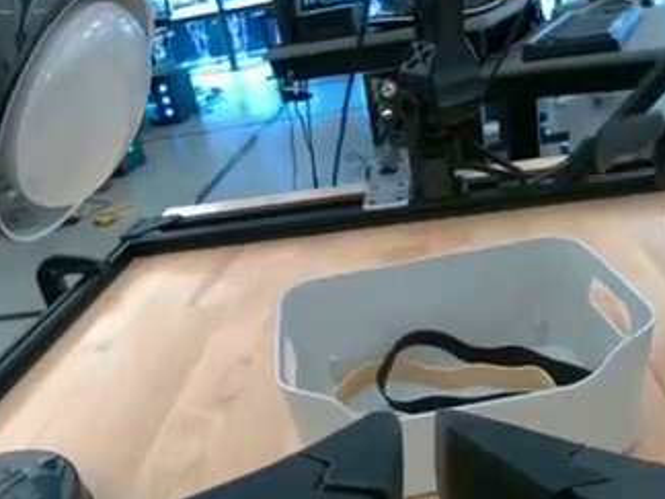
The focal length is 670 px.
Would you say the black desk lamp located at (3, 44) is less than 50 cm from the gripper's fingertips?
yes
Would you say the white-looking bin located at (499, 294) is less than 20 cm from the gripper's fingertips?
no
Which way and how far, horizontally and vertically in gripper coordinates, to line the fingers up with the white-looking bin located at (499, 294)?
9.0 cm to the right; 8.1 cm down
